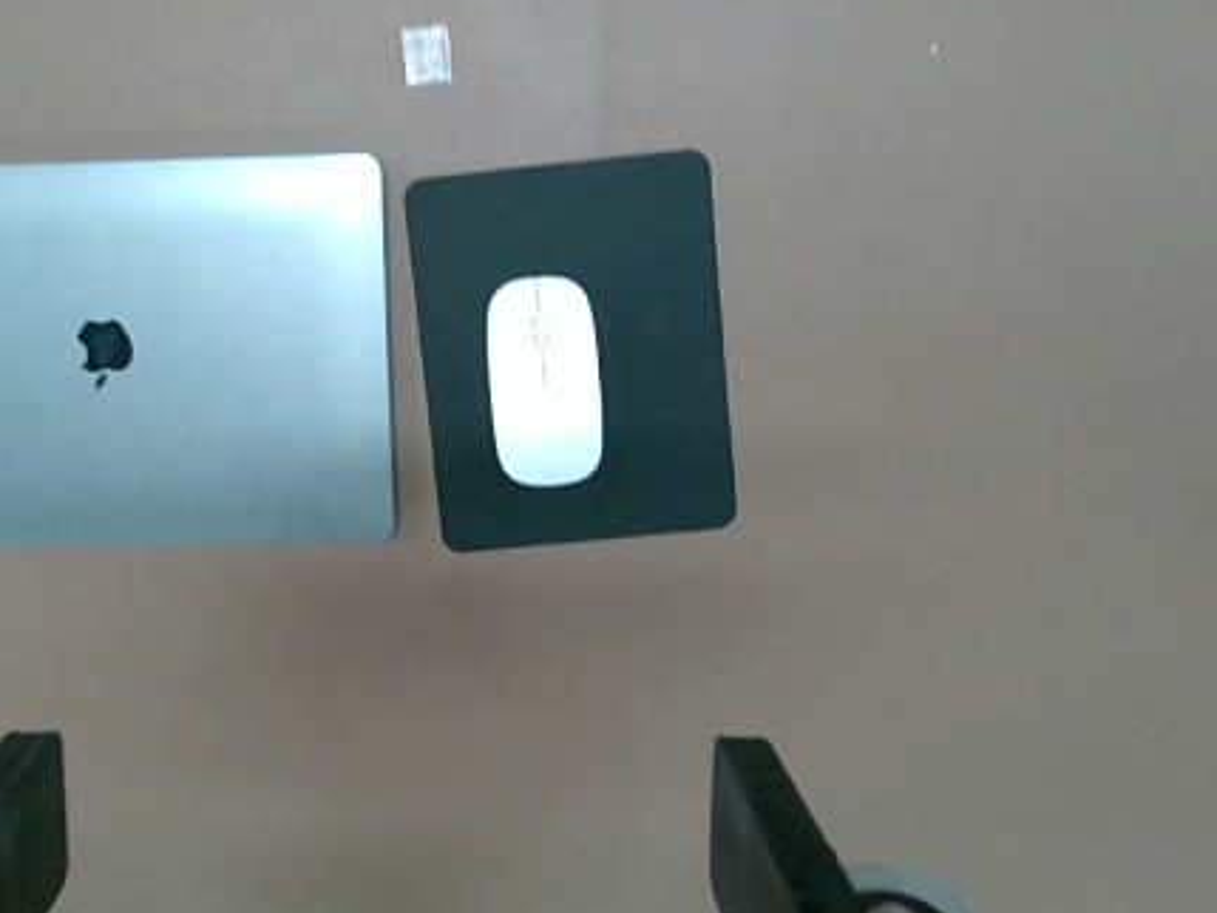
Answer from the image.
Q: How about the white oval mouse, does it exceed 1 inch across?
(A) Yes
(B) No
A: A
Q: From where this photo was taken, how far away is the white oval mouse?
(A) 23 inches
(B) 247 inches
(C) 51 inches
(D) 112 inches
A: A
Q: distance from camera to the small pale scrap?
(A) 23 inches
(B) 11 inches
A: A
